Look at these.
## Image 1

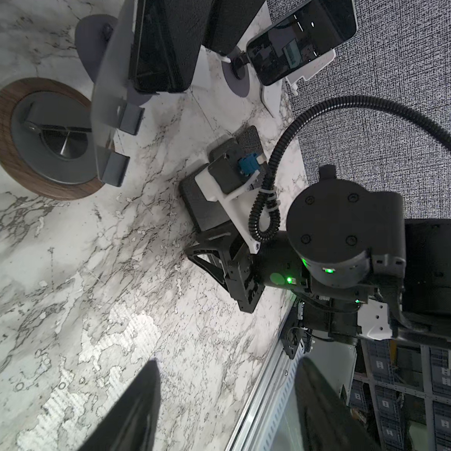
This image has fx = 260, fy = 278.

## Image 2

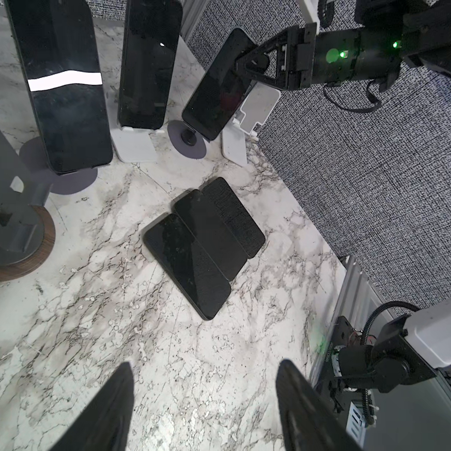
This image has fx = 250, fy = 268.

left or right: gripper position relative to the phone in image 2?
Right
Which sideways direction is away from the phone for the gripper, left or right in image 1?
Left
